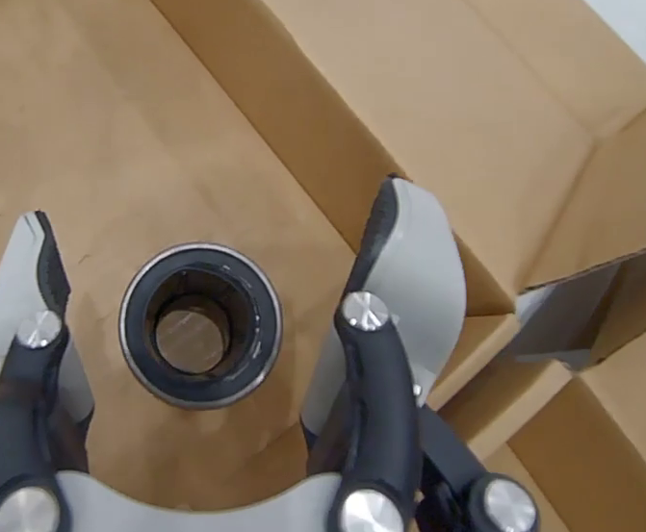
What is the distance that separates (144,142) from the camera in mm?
214

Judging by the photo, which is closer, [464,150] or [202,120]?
[464,150]

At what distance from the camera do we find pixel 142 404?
196 mm

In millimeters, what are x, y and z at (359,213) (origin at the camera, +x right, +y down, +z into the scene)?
(15, -24, 213)

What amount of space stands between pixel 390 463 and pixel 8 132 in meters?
0.224

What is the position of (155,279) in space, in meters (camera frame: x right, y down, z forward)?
(-0.054, 0.005, 0.141)

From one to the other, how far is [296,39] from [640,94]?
0.878ft

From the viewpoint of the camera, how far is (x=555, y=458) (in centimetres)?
22.1

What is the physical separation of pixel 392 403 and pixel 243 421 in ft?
0.471

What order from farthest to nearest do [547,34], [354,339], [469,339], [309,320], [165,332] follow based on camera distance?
[547,34] > [309,320] > [165,332] > [469,339] > [354,339]

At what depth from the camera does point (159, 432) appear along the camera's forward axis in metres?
0.197

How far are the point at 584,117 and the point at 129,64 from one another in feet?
0.950

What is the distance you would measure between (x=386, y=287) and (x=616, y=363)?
0.136 meters

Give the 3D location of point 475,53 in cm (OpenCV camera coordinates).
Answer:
(8.7, -12.3, 27.2)

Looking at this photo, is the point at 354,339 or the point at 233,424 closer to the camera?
the point at 354,339

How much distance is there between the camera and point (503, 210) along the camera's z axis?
195mm

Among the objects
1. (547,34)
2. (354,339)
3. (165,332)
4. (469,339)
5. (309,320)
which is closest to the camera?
(354,339)

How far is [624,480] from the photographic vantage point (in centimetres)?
19.7

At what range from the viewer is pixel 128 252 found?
0.204m

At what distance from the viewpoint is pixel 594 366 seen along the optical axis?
0.596 ft

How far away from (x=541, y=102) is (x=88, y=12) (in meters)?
0.274

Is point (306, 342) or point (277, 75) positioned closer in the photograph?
point (277, 75)

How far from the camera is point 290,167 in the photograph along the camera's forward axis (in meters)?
0.231
